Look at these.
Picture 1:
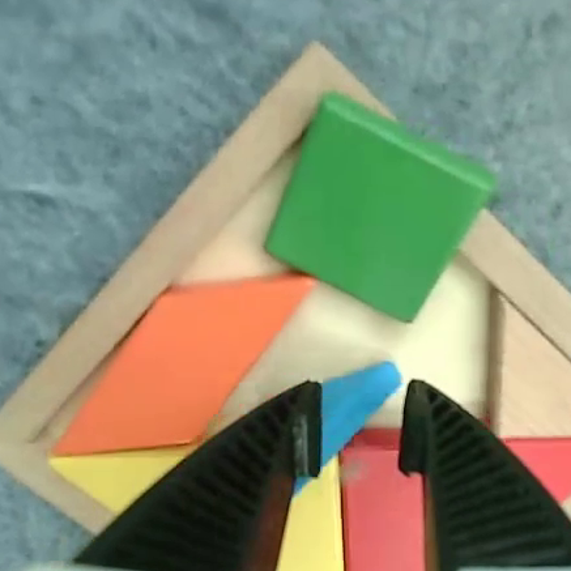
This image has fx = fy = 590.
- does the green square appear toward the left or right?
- right
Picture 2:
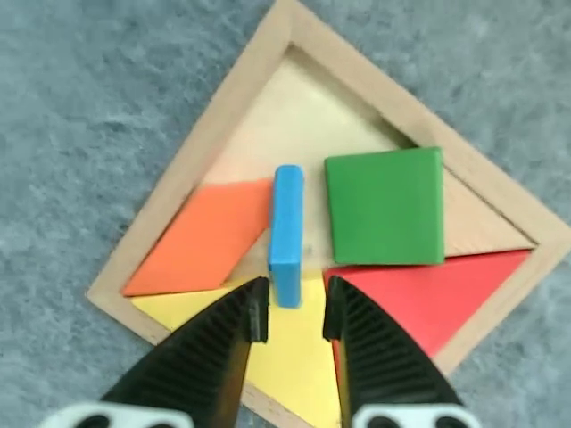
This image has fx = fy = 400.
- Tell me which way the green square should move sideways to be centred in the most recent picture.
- left
